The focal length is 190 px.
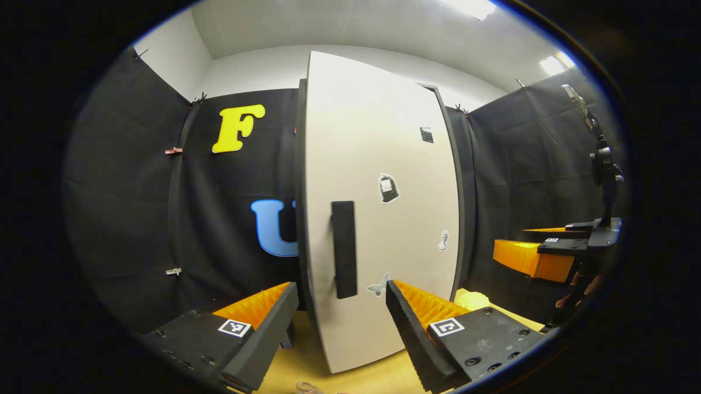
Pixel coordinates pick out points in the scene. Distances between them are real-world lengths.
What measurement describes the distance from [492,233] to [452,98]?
1094 millimetres

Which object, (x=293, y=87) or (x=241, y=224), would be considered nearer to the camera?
(x=241, y=224)

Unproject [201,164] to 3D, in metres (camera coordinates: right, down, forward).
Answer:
(-0.782, -0.195, 0.747)

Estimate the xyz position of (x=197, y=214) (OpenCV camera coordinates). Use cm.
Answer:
(-77.8, 10.7, 72.6)

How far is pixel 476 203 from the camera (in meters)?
0.996

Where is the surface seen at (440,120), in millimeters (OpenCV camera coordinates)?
(239, -227, 416)

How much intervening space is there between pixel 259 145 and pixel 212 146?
0.286m

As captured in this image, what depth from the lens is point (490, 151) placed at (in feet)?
3.138

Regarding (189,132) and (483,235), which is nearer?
(189,132)

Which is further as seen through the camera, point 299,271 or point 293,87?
point 293,87

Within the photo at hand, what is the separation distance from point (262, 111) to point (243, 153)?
0.289 metres

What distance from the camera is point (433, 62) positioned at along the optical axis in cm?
107.4

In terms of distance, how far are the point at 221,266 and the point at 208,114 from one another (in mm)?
982

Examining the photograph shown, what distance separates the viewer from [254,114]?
32.63 inches

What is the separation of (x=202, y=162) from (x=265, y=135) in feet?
1.269

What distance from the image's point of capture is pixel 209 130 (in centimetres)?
76.6

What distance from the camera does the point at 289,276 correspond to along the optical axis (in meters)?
0.790

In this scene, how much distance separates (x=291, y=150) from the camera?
33.58 inches

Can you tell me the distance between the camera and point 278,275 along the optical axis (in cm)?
78.3

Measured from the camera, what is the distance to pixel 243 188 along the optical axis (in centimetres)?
78.7

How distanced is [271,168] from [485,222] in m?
1.266
